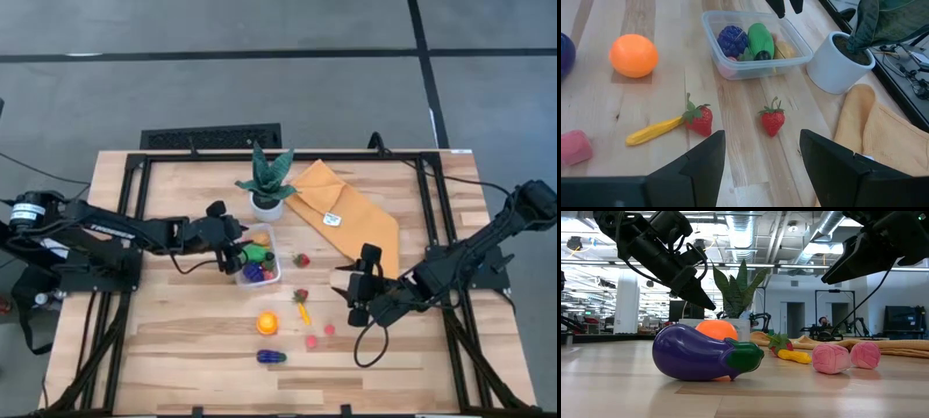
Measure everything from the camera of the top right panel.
How much does the wrist need to advance for the fingertips to be even with the yellow pepper at (x=653, y=131)?
8.7cm
Left of the end effector or right of it, where's the yellow pepper at (x=653, y=131)?
left
